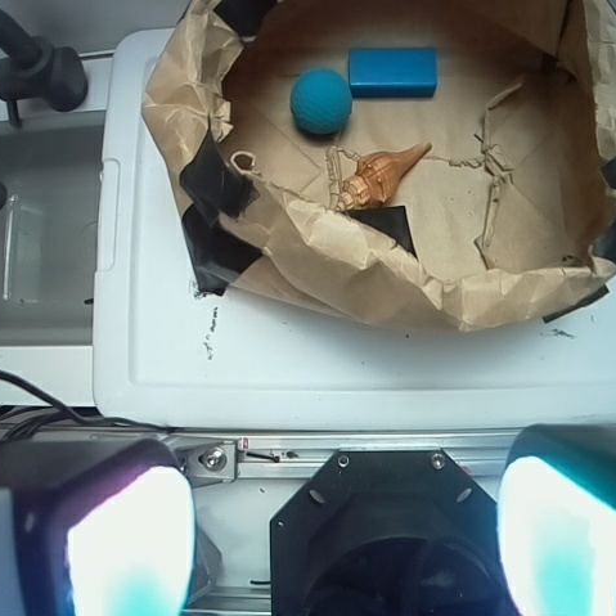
What is the length of the block at pixel <392, 71> at its widest or tallest, whichever is longer?

68 millimeters

distance from camera to the ball at pixel <322, 102>?

299 millimeters

